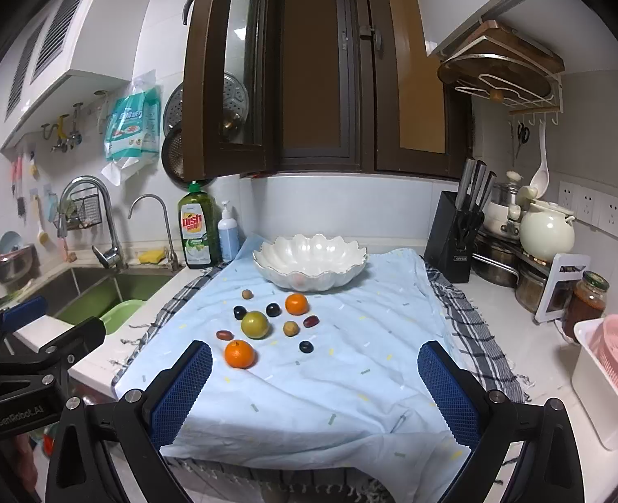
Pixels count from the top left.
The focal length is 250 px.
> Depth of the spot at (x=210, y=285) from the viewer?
0.593 metres
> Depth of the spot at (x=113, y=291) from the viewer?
0.727 metres
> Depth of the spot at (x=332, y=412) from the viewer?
0.260 metres
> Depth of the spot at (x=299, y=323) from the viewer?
0.455 metres
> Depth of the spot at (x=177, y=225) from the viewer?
0.791 metres
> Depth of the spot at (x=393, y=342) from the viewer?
0.388 metres
